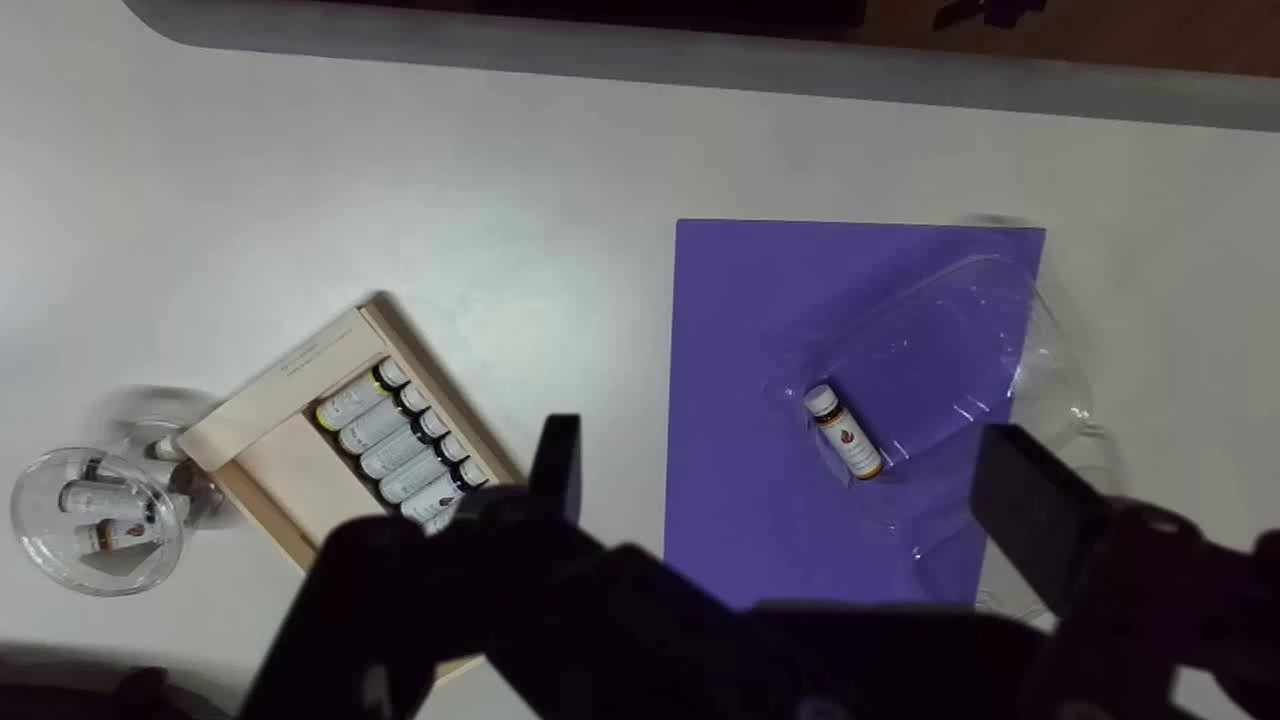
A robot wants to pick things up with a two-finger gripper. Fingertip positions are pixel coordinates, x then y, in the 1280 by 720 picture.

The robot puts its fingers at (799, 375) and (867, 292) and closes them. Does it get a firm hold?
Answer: No

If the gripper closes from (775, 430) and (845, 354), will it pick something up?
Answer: Yes

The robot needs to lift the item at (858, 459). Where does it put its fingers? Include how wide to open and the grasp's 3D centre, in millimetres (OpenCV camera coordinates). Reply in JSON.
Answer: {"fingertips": [[806, 448], [864, 409]], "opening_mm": 52, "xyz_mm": [145, 49, 554]}

